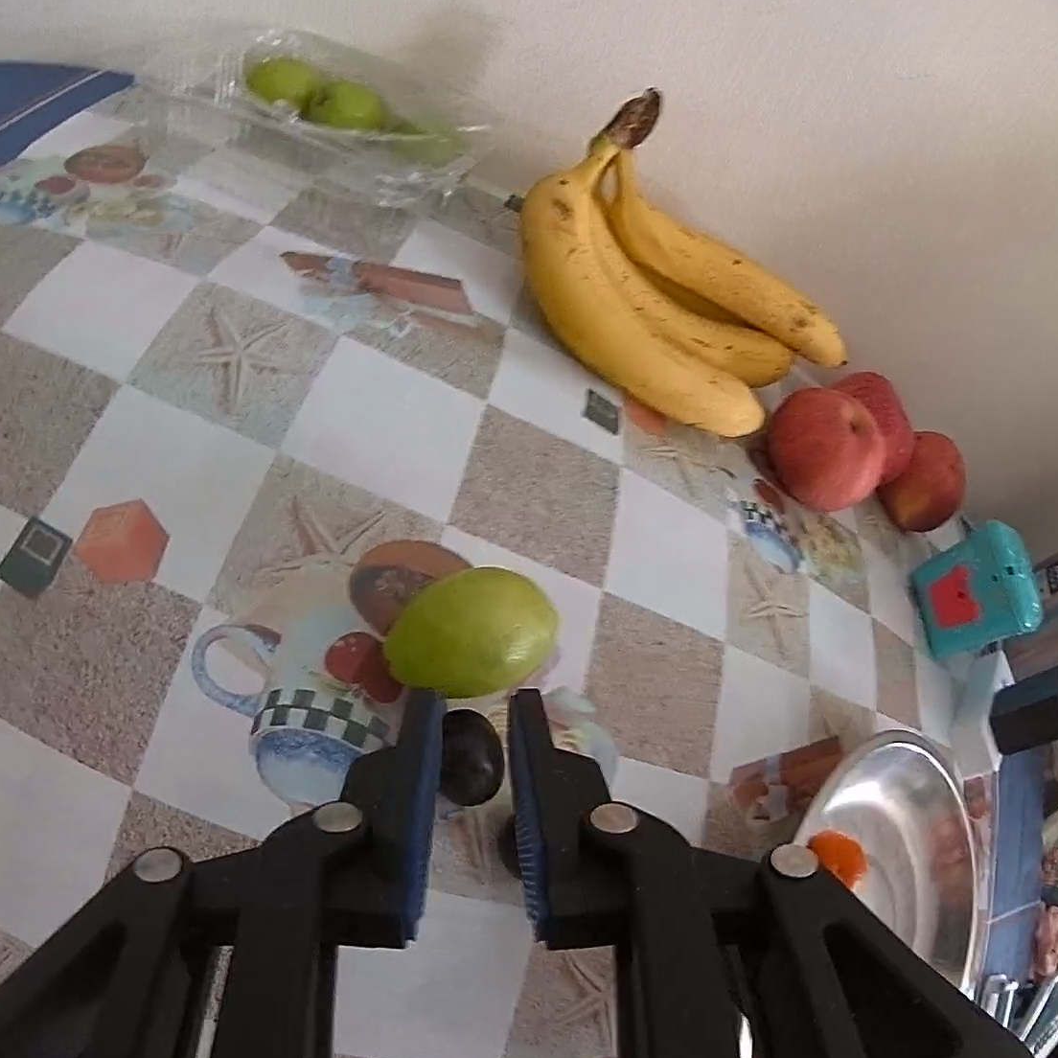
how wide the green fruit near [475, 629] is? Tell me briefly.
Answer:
roughly 3.7 cm
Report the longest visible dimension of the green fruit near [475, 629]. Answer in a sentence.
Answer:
I'd guess 5.2 cm.
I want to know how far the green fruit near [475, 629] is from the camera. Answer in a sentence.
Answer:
The depth is 16.7 cm.
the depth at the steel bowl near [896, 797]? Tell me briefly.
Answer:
Estimated at 24.4 cm.
